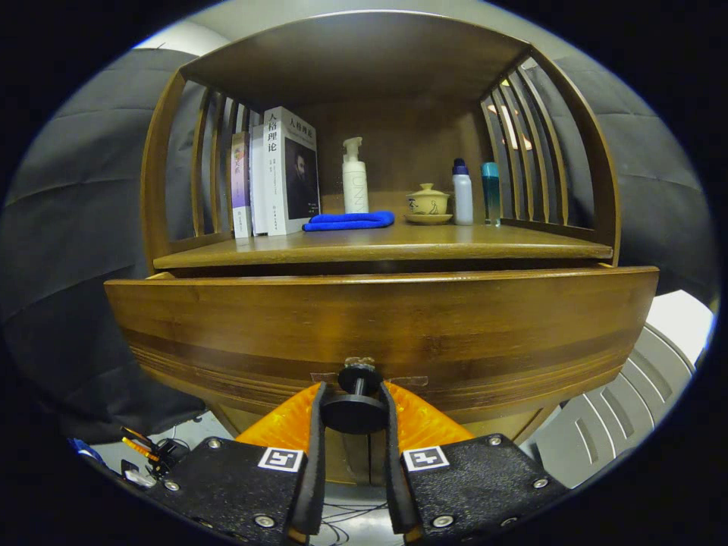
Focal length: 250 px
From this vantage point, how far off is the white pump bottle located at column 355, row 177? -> 433 millimetres.
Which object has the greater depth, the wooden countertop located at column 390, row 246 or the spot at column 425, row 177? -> The spot at column 425, row 177.
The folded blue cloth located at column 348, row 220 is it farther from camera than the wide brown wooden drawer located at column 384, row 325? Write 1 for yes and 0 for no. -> 1
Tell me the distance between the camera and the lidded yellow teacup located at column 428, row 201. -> 412 millimetres.
